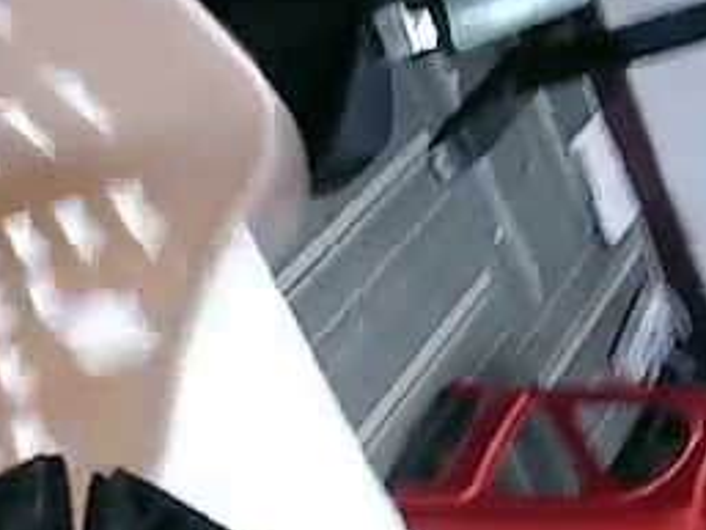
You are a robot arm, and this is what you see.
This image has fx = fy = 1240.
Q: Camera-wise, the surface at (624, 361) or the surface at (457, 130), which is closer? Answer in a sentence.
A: The surface at (624, 361) and the surface at (457, 130) differ in depth, and the closer of them is the surface at (457, 130).
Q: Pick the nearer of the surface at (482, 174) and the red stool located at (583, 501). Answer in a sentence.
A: Out of the surface at (482, 174) and the red stool located at (583, 501), closest to the camera is the red stool located at (583, 501).
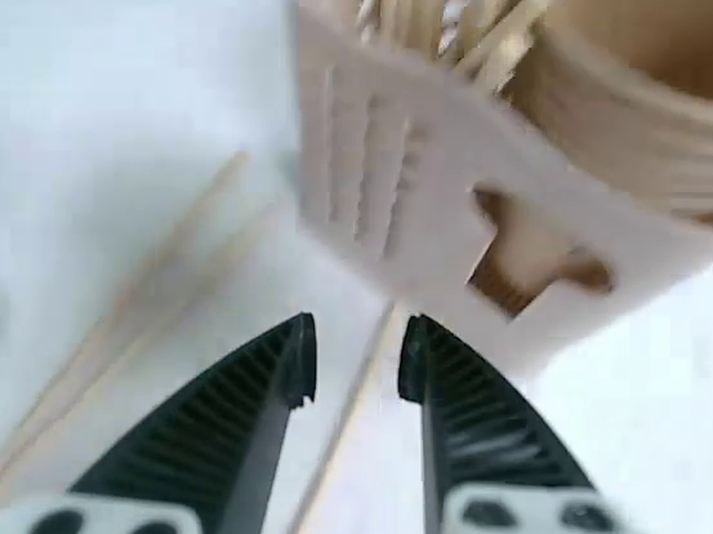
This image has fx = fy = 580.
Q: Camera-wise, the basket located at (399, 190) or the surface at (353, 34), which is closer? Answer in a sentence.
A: The basket located at (399, 190) and the surface at (353, 34) differ in depth, and the closer of them is the surface at (353, 34).
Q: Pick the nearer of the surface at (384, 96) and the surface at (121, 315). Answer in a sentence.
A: Out of the surface at (384, 96) and the surface at (121, 315), closest to the camera is the surface at (384, 96).
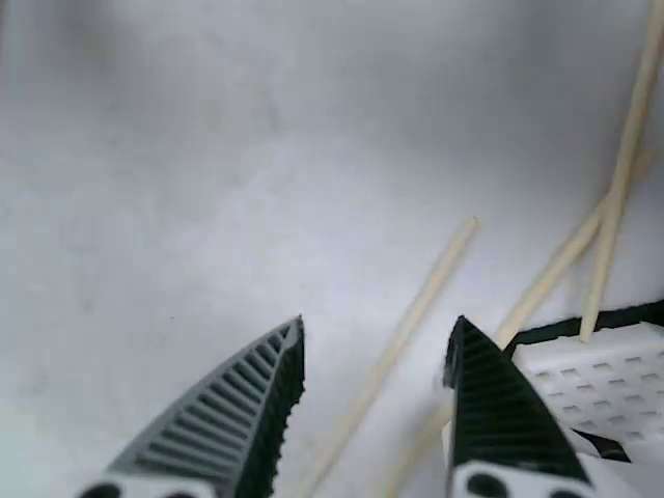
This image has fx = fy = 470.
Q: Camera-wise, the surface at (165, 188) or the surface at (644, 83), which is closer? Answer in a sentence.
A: The surface at (165, 188) and the surface at (644, 83) differ in depth, and the closer of them is the surface at (644, 83).
